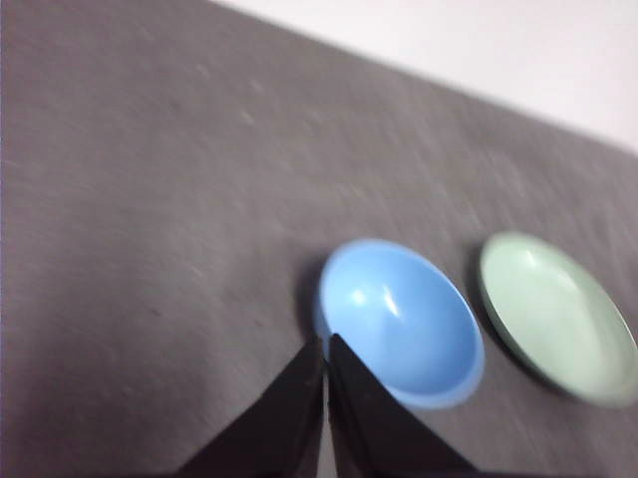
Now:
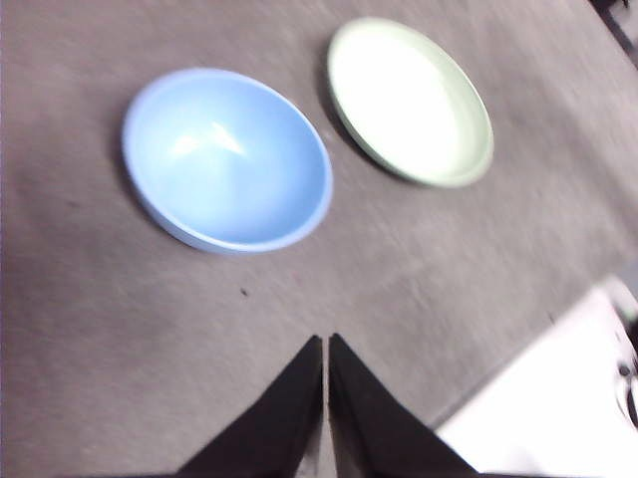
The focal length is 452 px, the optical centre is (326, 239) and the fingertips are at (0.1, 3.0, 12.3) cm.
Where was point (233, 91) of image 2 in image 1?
[406, 265]
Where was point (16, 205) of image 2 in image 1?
[219, 313]
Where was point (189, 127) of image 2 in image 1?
[364, 286]
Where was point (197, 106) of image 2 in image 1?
[375, 270]
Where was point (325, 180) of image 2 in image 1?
[476, 358]
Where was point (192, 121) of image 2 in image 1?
[367, 282]
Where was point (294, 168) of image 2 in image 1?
[445, 341]
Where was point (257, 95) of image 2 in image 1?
[425, 274]
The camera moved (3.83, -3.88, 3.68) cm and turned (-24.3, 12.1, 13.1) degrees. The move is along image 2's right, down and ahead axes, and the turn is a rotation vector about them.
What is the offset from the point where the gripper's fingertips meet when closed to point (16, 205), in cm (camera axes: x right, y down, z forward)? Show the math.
Match in image 1: (219, 313)
Lens distortion: small
With the camera's turn undone = (219, 313) rotated by (24.3, -12.1, -13.1) degrees = (108, 154)
Disparity in x = 108 - 16 = 92 px
Pixels from centre = 108 - 326 = -218 px
Depth = (focal length * move right - pixels from centre * move ahead) / disparity = (452 * 3.83 - (-218) * 3.68) / 92 = (1731.16 - (-802.24)) / 92 = 2533.4 / 92 = 27.5 cm
Right of the camera ~ -18.7 cm
Down from the camera ~ -2.1 cm
From the fingertips = (right, down, depth) - fingertips = (-18.7, -2.1, 27.5) - (0.1, 3.0, 12.3) = (-18.8, -5.1, 15.2) cm
Would closing now pinch that exact spot? no
